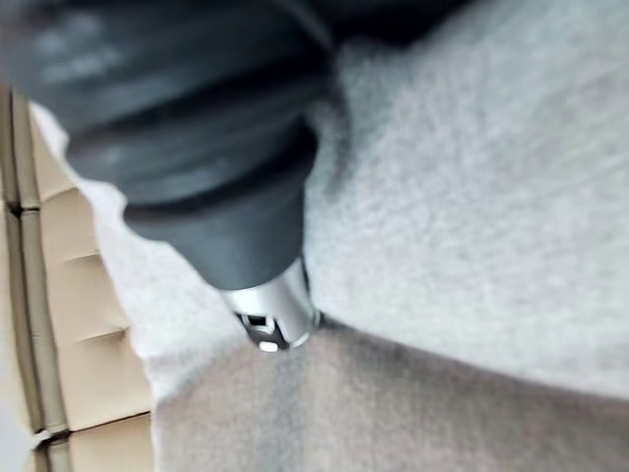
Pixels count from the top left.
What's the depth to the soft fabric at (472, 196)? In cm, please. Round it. 7 cm
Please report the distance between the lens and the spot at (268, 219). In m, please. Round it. 0.07 m
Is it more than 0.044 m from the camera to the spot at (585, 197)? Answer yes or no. Yes
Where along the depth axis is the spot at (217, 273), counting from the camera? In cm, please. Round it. 8 cm
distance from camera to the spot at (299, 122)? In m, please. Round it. 0.07 m
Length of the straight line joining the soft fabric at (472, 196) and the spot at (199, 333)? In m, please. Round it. 0.09 m
